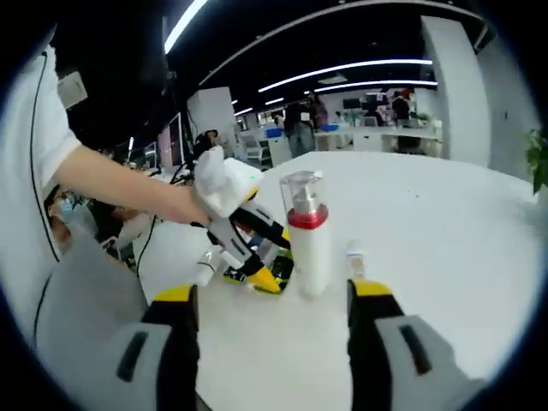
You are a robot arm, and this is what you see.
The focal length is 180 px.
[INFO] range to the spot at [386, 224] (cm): 32
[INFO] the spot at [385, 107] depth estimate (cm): 336
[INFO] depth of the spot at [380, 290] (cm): 8
